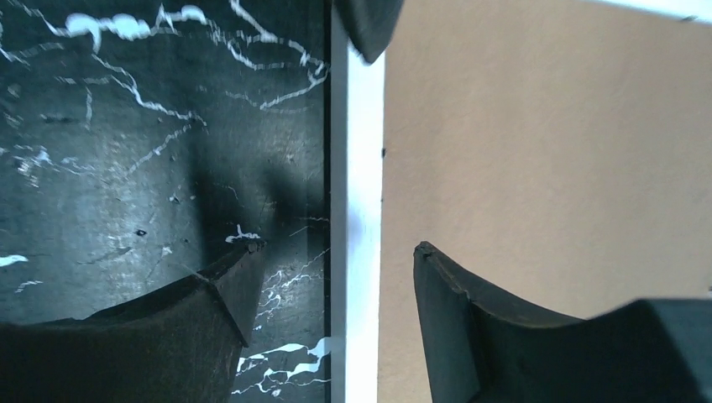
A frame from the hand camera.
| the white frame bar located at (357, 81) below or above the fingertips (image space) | Above. |
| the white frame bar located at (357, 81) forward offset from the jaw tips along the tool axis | 77 mm. |
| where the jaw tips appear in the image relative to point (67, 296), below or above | Above. |
